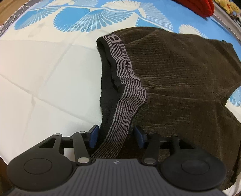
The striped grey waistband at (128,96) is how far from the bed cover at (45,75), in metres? Around 0.189 metres
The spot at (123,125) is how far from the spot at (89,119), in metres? Around 0.071 metres
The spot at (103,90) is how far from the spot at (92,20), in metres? Around 0.253 metres
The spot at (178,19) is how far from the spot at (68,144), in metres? Around 0.561 metres
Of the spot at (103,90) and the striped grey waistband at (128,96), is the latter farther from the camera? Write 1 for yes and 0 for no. 0
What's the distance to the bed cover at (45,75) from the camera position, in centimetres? Around 20.3 centimetres
